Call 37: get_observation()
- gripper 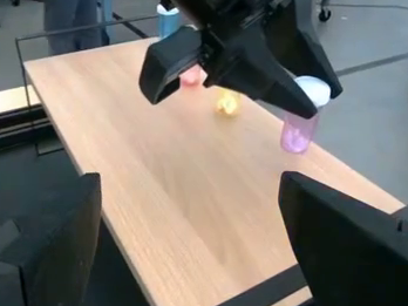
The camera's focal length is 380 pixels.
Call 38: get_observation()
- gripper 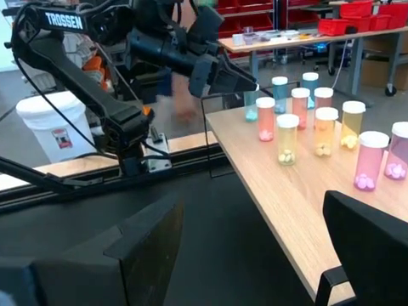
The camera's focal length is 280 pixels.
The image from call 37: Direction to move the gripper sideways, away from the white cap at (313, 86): left.
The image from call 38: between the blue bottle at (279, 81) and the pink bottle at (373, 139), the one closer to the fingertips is the pink bottle.
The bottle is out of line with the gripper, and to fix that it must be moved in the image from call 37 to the left.
